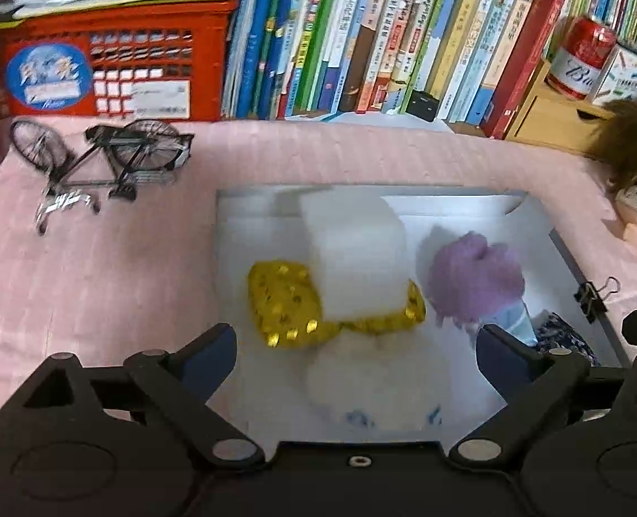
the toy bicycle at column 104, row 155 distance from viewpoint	33.3 cm.
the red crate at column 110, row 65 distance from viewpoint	33.2 cm.
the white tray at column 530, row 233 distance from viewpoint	37.0 cm.
